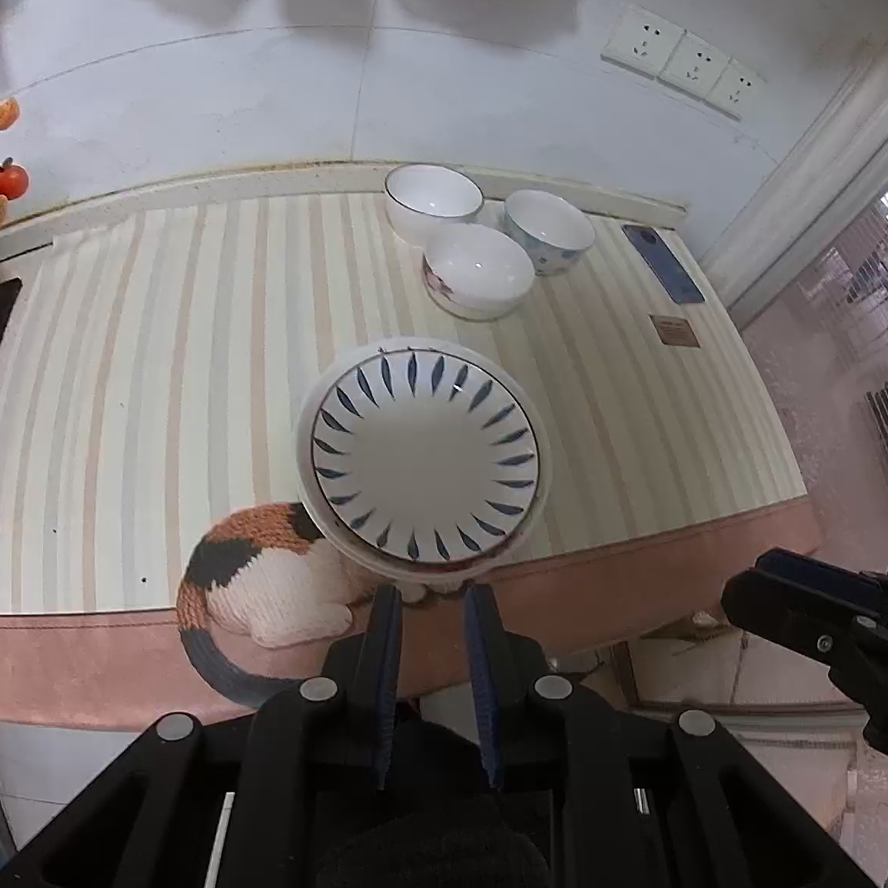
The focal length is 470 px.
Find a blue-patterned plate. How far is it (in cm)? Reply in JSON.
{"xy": [423, 450], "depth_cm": 38.0}
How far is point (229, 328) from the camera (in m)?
0.408
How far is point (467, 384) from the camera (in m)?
0.392
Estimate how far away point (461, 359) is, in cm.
39.0
